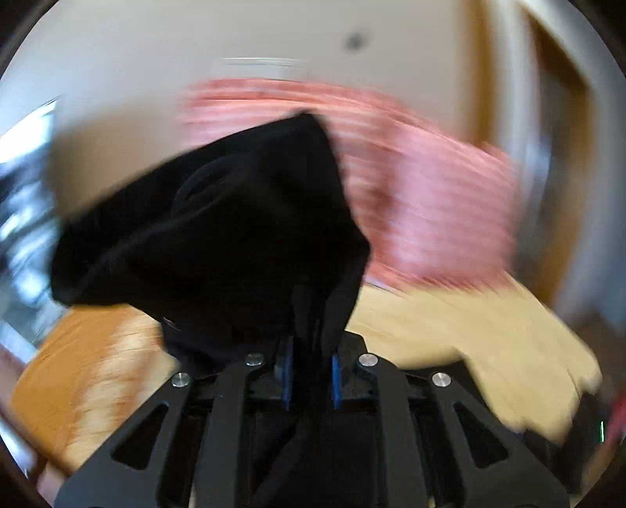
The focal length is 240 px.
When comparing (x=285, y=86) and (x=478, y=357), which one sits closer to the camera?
(x=478, y=357)

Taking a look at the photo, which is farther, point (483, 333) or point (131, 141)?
point (131, 141)

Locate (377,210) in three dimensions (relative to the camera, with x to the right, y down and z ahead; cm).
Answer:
(17.0, -12.0, 60.6)

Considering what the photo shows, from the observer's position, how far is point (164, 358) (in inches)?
10.68

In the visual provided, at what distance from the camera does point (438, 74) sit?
18.95 inches

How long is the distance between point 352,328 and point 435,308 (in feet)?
0.659

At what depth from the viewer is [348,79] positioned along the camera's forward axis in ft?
1.610

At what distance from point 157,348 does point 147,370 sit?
0.146 ft

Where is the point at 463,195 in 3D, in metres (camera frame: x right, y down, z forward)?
(0.367, -0.148, 0.489)

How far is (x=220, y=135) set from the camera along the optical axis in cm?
45.3

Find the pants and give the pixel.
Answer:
(219, 234)

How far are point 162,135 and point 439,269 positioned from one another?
80.3cm

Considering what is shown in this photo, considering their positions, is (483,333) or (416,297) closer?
(483,333)

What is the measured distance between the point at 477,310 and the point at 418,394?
51.5 centimetres

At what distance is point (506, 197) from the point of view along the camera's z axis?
1.685ft

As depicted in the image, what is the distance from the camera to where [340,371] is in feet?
0.240

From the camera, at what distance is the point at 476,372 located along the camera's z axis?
0.929 feet

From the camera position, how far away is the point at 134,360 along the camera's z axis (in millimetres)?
250
